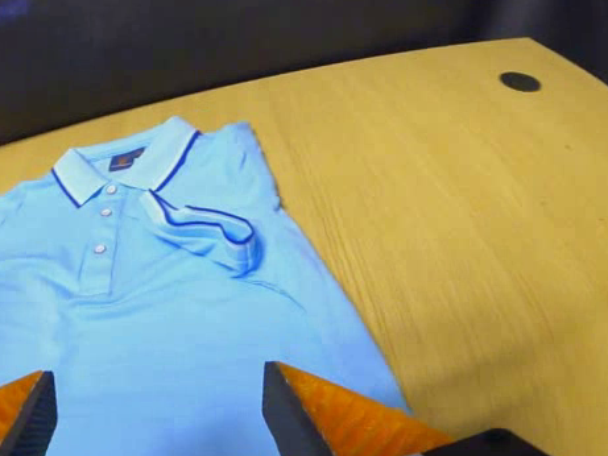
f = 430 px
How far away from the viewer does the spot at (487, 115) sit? 40.9 centimetres.
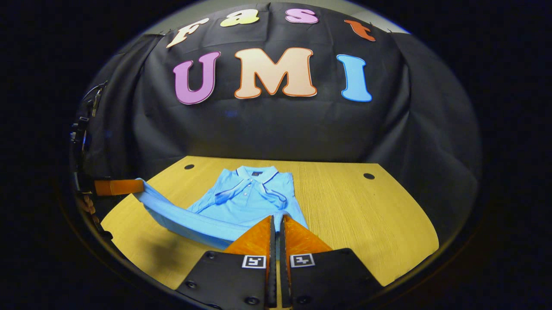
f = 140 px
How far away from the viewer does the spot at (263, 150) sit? 64.2 centimetres.
